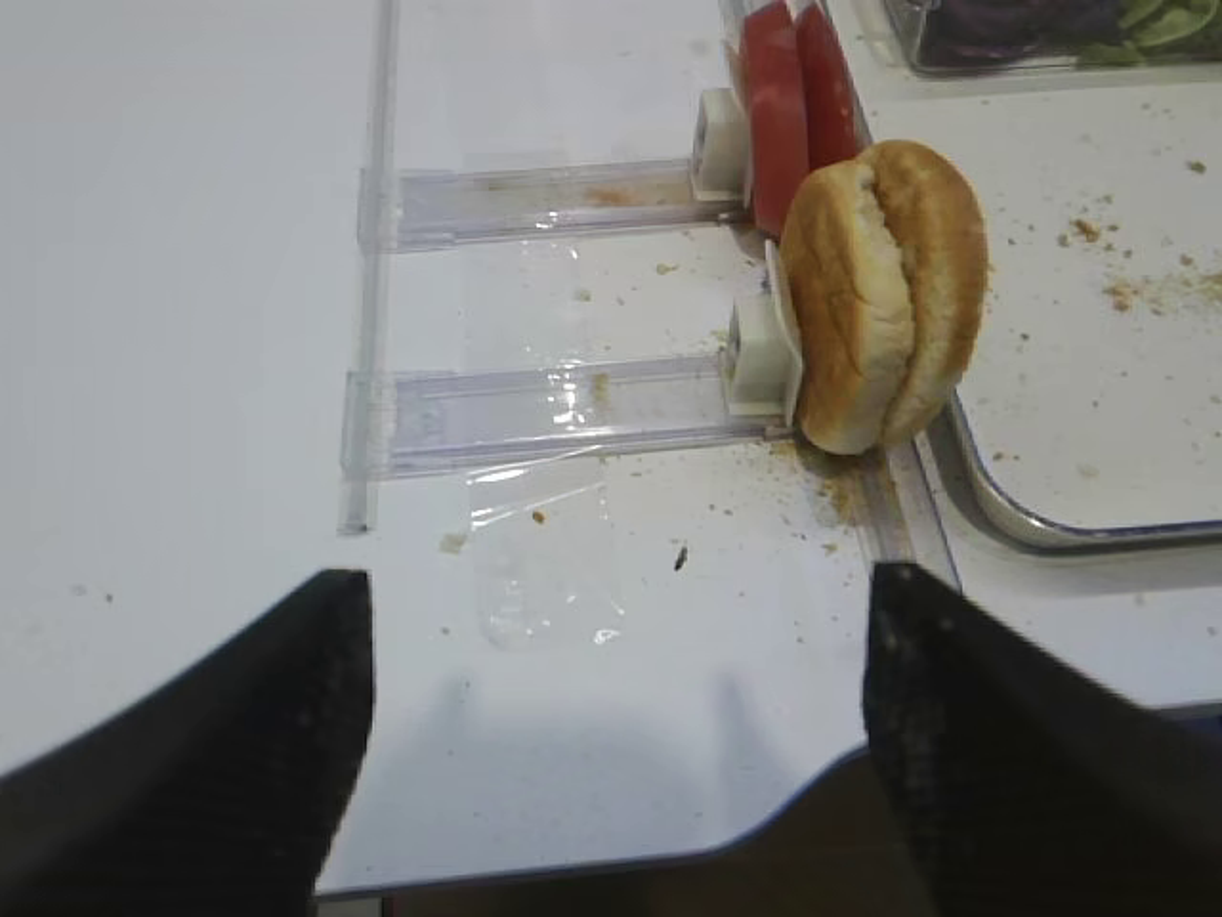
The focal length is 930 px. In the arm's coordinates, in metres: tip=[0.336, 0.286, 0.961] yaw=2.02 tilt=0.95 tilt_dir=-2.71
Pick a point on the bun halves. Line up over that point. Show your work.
Bun halves: pixel (884, 297)
Where the gripper would land: (603, 833)
Offset right in the image ≈ 0.073 m
Offset up in the image ≈ 0.118 m
Image right, in the arm's axes = (cos(yaw), sin(yaw)) = (cos(2.02), sin(2.02)) = (-0.434, 0.901)
Image up, in the arm's axes = (-sin(yaw), cos(yaw)) = (-0.901, -0.434)
Move = offset right * image right + offset up * image up = 0.073 * (-0.434, 0.901) + 0.118 * (-0.901, -0.434) = (-0.138, 0.015) m
New position = tip + move = (0.336, 0.286) + (-0.138, 0.015) = (0.198, 0.301) m
Length of the move = sqrt((-0.138)^2 + 0.015^2) = 0.139 m
Lined up before the move (within 0.02 m)? 0.139 >= 0.02, so no
